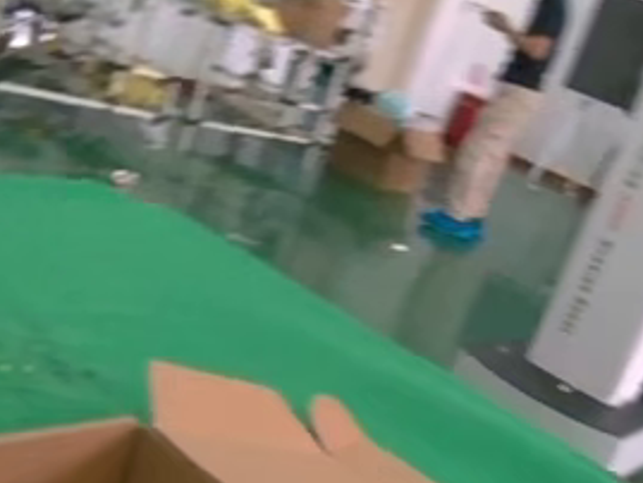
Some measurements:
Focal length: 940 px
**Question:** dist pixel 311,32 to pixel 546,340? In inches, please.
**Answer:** approx. 131.2 inches

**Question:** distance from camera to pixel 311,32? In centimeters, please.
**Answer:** approx. 545.4 centimeters

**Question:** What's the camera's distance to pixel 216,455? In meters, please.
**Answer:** approx. 0.467 meters

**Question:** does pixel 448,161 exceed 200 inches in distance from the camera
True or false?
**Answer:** true

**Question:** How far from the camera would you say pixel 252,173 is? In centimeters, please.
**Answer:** approx. 518.5 centimeters

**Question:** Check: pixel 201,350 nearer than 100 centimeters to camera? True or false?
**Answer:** true

